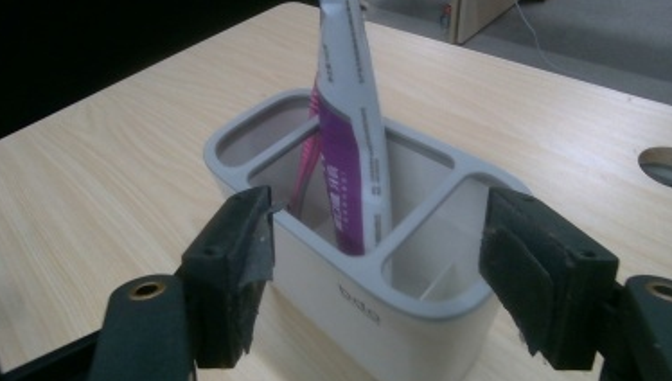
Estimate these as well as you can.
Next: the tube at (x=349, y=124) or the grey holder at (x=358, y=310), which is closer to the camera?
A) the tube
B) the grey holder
B) the grey holder
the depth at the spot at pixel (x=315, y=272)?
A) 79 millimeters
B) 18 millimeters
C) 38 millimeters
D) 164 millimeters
D) 164 millimeters
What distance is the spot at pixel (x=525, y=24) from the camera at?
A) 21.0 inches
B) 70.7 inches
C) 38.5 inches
B) 70.7 inches
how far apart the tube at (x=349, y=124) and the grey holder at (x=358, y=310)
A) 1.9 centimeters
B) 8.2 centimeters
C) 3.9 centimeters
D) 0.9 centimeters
B) 8.2 centimeters
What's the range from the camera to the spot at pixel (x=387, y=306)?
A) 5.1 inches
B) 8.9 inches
A) 5.1 inches
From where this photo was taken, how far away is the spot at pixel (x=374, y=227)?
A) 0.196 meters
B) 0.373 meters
A) 0.196 meters
